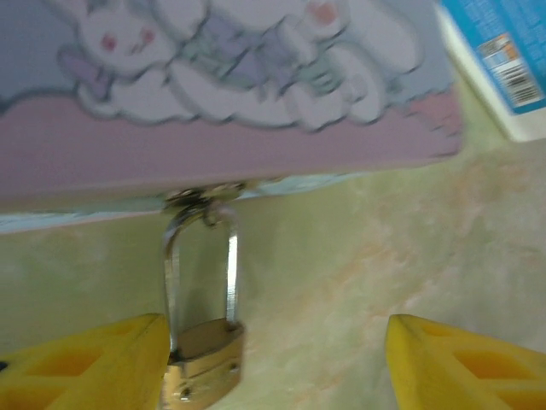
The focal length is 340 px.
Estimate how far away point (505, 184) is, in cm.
31.9
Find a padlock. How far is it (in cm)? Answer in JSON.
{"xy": [206, 362], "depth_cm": 10.5}
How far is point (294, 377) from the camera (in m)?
0.149
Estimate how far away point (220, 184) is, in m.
0.067
